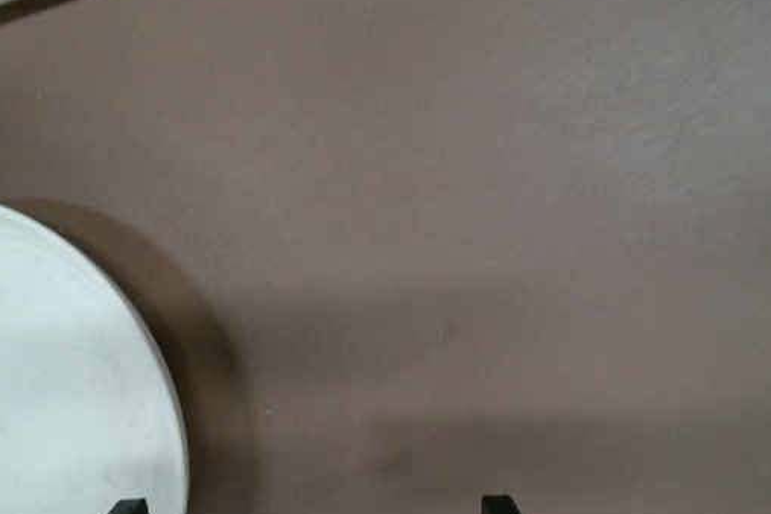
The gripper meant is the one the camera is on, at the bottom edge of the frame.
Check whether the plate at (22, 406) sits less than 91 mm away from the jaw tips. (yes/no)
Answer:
No
